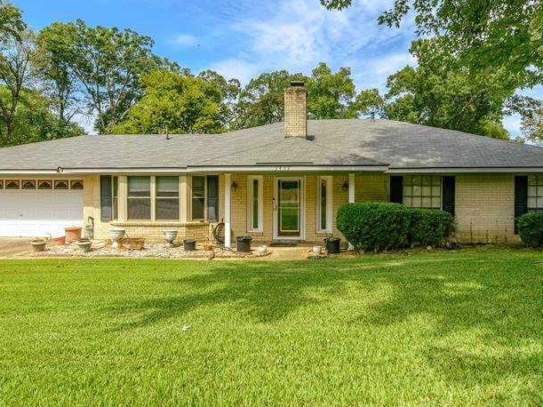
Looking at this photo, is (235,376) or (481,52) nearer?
(235,376)

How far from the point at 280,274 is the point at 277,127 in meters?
10.6

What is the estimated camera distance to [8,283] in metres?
6.59

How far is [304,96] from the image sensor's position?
43.6 ft

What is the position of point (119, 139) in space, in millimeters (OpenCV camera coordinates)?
(-7246, -3107, 16839)

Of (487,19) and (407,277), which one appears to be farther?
(487,19)

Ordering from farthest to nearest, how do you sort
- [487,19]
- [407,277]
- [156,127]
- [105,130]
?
[105,130], [156,127], [487,19], [407,277]

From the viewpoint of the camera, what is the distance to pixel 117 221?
11739 millimetres

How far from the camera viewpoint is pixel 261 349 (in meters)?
3.45

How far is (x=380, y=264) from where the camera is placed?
7.80 metres

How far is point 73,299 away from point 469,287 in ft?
20.0

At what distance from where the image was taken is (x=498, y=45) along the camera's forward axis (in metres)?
6.16

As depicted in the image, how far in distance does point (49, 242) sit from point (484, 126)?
29428 millimetres

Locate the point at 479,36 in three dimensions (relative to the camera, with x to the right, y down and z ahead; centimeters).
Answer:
(514, -412, 845)

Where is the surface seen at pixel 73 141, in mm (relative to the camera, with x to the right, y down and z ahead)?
(-9325, -2938, 16651)

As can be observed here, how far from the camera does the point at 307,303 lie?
4948 millimetres

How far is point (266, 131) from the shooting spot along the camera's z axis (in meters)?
15.9

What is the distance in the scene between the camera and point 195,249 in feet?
35.2

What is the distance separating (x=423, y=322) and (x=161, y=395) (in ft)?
9.54

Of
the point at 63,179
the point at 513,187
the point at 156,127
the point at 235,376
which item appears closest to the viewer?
the point at 235,376

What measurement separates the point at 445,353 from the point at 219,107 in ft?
100

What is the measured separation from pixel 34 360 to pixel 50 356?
13 centimetres

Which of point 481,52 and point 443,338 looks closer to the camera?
point 443,338
